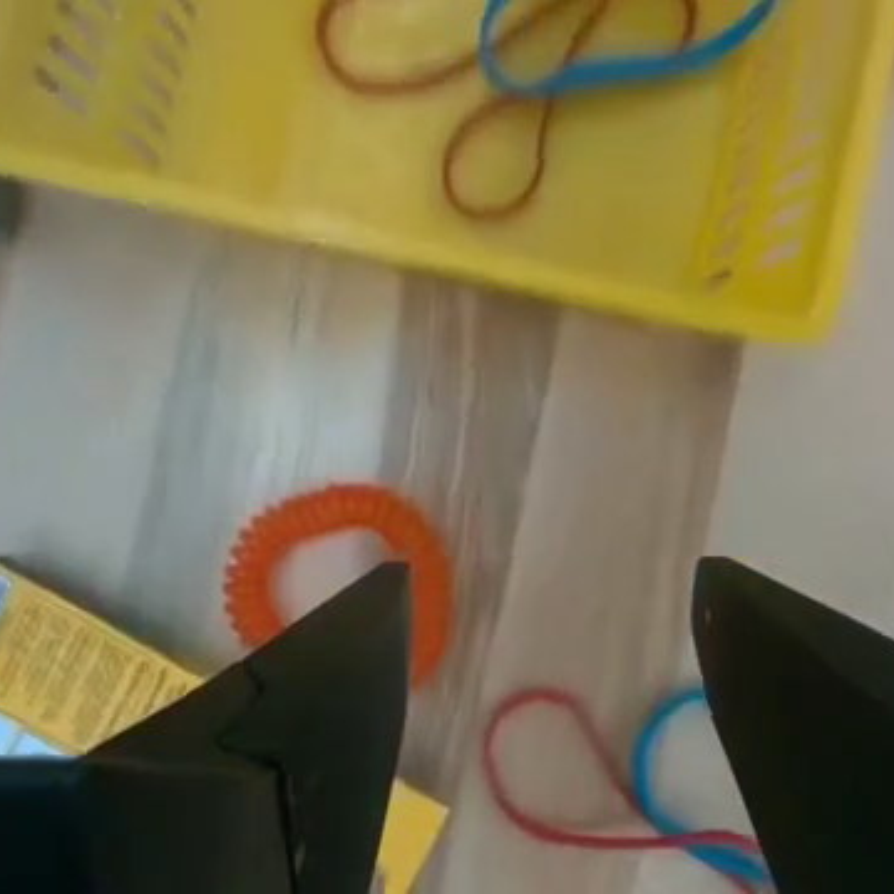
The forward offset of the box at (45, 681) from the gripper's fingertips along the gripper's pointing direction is five centimetres.
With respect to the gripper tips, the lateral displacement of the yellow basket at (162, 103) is eight centimetres left.
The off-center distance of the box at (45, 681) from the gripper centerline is eleven centimetres left.
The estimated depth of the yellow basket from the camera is eighteen centimetres.
